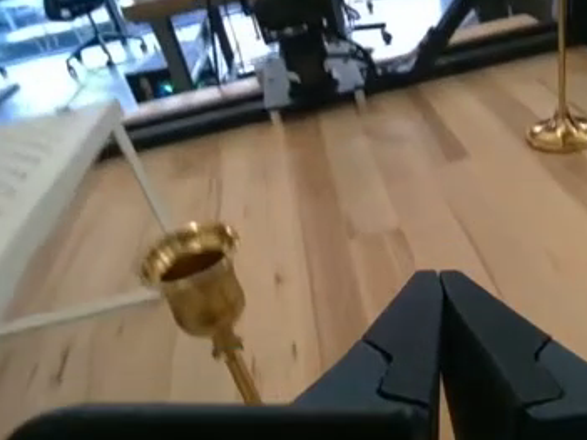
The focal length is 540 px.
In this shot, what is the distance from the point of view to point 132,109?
85.3cm

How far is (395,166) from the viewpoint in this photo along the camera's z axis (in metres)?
0.537

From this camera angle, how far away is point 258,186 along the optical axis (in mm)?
578

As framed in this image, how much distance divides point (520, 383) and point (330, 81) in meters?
0.668

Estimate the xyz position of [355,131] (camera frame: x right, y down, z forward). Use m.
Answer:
(0.073, -0.104, 0.631)

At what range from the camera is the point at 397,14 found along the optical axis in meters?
3.525

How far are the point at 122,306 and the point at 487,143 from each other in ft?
1.201

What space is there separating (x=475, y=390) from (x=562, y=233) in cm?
35.4

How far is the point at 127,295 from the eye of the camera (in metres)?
0.474

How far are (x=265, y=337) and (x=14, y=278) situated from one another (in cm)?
18.2

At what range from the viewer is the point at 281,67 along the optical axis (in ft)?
2.251

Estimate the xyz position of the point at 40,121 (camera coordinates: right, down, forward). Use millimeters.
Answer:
(-158, -63, 375)

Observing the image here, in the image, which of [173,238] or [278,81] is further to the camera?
[278,81]

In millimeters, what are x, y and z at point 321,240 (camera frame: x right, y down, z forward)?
(25, 17, 463)

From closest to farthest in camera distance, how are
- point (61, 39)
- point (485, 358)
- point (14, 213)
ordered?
point (485, 358) < point (14, 213) < point (61, 39)

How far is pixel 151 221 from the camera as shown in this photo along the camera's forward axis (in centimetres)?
57.2

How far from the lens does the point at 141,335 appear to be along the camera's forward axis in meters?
0.427

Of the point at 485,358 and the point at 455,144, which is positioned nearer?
the point at 485,358

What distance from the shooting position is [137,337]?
1.398 ft

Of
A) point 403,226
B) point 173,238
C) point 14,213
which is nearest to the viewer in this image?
point 173,238

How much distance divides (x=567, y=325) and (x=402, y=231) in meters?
0.161

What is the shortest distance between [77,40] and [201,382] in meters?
4.503

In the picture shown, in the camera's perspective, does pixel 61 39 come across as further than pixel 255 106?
Yes
